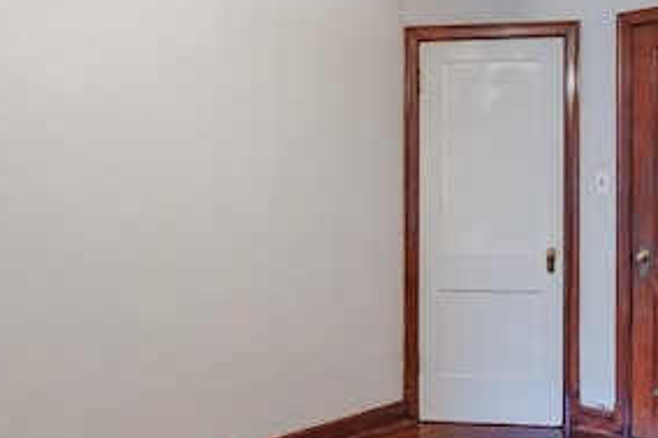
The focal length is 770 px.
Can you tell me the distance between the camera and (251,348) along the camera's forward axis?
3.43 m

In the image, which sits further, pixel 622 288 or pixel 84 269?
pixel 622 288

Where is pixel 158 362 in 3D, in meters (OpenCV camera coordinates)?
(-0.65, 0.56, 3.11)

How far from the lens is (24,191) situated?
107 inches

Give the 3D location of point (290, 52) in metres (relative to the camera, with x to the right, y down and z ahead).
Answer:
(-0.16, -0.76, 3.57)

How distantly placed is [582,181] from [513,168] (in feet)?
1.20

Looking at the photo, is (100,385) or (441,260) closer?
(100,385)

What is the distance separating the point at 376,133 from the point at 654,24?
4.83 ft

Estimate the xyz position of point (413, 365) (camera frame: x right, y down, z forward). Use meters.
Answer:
(0.47, 0.78, 4.14)

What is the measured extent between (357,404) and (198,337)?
1.06 meters

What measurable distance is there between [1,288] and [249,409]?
120 cm

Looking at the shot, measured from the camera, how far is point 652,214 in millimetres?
3593

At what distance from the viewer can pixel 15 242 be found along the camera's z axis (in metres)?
2.71

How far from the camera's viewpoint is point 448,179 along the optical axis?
13.4ft

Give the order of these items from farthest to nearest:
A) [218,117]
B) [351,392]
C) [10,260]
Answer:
1. [351,392]
2. [218,117]
3. [10,260]

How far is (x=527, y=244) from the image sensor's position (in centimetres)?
396

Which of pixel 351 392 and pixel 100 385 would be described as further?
pixel 351 392

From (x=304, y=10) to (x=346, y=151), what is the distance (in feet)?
2.31

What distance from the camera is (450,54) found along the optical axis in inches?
159

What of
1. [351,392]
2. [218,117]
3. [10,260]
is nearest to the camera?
[10,260]

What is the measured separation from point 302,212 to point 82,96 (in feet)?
3.78

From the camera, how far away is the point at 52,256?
2803 millimetres

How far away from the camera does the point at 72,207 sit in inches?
112
